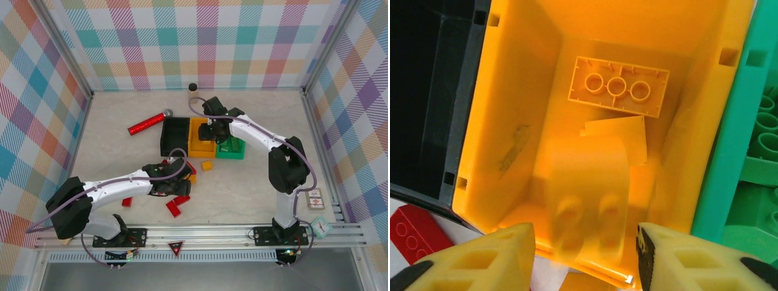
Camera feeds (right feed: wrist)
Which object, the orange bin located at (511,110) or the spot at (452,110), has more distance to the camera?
the spot at (452,110)
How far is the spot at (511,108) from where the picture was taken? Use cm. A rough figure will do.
approximately 15 cm
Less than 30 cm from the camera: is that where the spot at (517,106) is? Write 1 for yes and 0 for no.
1
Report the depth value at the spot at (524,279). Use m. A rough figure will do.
approximately 0.08 m
